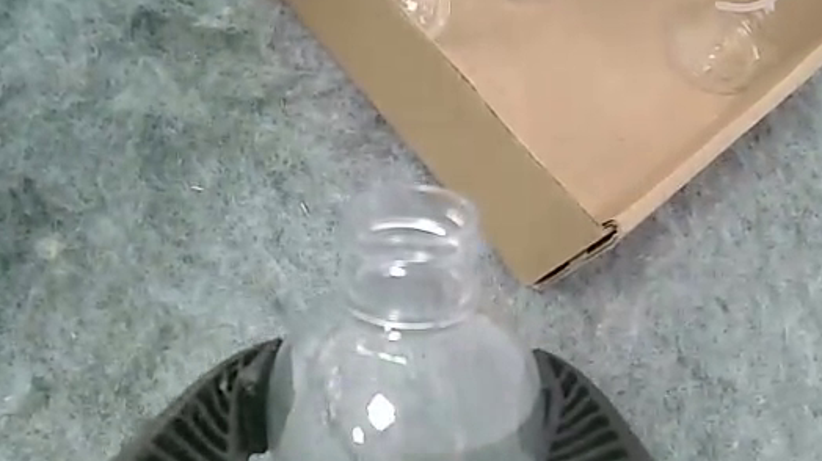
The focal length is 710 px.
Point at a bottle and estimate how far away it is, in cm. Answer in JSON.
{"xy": [405, 424], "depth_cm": 12.2}
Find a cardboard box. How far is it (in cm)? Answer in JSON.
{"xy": [549, 110], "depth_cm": 25.0}
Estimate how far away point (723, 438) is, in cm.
22.5
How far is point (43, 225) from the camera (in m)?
0.202
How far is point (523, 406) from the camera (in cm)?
12.1
